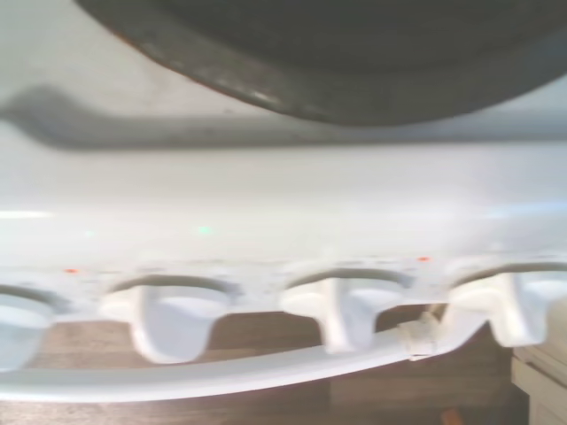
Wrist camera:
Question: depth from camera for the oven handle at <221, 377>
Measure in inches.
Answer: Roughly 11.9 inches.

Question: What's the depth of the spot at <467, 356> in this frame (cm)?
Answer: Estimated at 112.8 centimetres.

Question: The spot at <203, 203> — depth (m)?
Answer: Somewhere near 0.151 metres.

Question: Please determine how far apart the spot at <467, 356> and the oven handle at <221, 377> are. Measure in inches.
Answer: That's roughly 37.2 inches.

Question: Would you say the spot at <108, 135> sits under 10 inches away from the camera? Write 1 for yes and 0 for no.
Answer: 1

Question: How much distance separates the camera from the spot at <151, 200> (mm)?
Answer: That's 150 millimetres.

